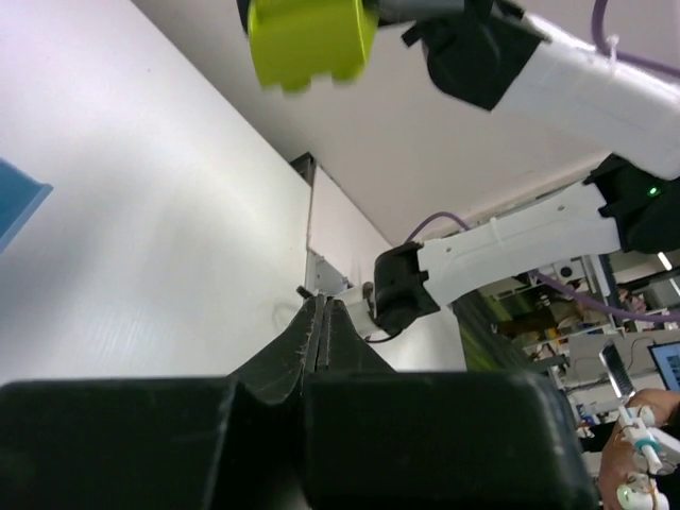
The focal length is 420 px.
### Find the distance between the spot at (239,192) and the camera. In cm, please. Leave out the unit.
52.4

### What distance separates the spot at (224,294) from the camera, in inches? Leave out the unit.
17.1

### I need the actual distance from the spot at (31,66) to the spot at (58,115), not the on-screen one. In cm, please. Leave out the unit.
4.4

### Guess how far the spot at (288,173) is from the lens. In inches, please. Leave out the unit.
25.7

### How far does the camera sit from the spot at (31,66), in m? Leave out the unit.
0.345

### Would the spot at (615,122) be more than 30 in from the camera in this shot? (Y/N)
N

